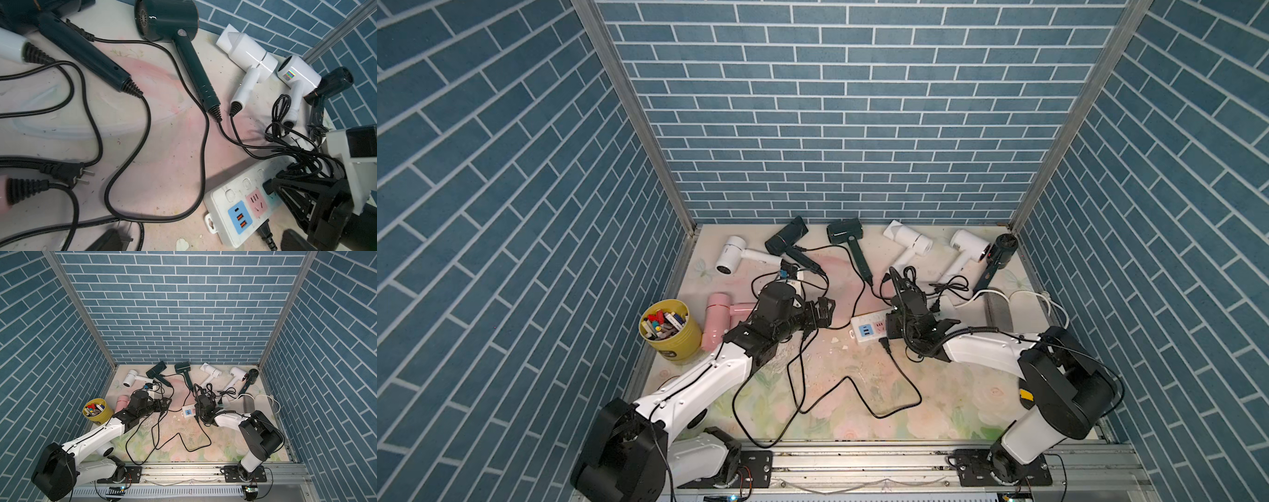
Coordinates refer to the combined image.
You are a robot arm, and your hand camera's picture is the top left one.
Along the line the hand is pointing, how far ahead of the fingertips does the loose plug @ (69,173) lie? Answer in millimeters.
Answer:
88 mm
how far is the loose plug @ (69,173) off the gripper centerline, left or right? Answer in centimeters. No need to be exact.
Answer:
Left 15 cm
